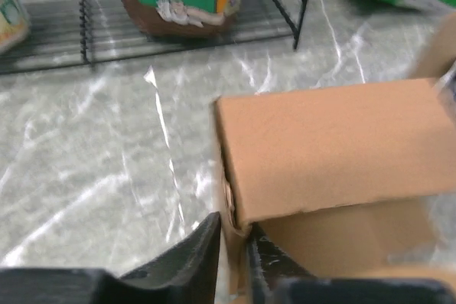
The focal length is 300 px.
<question>When the gripper slides sideways to push the black base rail near (87, 32), which side of the gripper leads, right or left, from the camera's view?</question>
<answer>left</answer>
<question>What sign is the box near (329, 166)'s horizontal offset from centre if rightward counts as positive, negative or positive?</question>
<answer>positive</answer>
